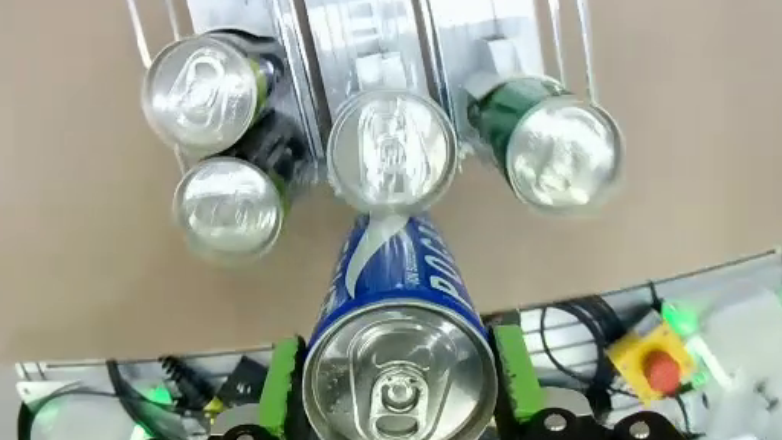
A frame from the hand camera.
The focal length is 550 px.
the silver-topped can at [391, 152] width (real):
50 mm
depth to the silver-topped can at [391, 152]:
213 mm
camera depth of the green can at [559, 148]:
217 mm
